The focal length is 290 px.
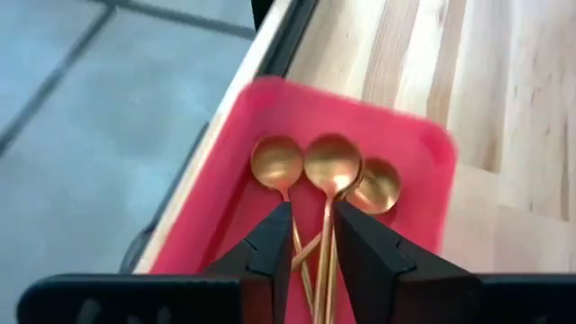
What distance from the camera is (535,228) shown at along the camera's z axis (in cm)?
19.3

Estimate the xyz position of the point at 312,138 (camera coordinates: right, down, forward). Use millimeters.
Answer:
(16, -18, 203)

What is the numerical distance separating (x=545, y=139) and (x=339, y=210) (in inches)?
8.53

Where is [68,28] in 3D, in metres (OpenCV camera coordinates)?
(-1.012, -0.624, 1.319)

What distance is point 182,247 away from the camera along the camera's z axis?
6.45 inches

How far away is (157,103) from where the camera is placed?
115.0 centimetres

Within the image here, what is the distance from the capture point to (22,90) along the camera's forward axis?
1198 millimetres

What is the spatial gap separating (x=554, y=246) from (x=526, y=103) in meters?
0.111

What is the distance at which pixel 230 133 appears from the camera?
0.179m

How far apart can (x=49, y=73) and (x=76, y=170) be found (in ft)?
1.671

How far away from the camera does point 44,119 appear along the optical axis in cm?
114.3

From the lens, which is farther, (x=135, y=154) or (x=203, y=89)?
(x=203, y=89)

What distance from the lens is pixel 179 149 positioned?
42.27 inches

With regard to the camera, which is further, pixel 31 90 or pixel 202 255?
pixel 31 90

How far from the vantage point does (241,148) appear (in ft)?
0.653

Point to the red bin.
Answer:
[423, 154]

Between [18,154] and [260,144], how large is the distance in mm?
1340

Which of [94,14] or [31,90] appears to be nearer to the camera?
[31,90]
